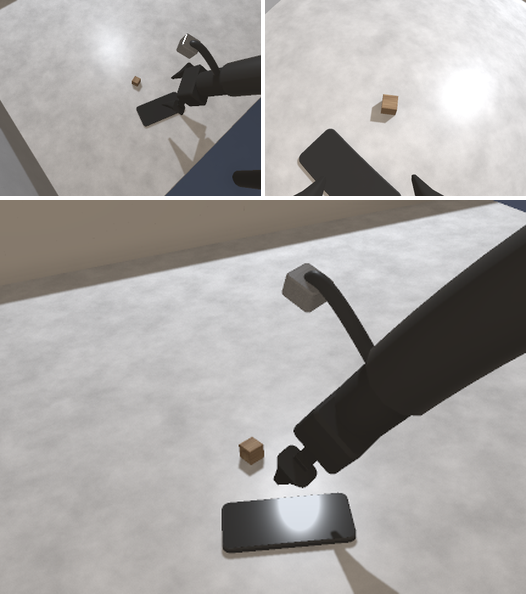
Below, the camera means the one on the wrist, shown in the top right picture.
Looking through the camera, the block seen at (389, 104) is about 0.271 meters away.
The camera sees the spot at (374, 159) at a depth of 0.256 meters.
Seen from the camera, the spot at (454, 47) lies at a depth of 0.373 meters.
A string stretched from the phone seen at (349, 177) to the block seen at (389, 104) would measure 0.118 meters.
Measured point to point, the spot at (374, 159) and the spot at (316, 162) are 0.084 meters apart.
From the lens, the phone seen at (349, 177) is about 0.232 meters away.
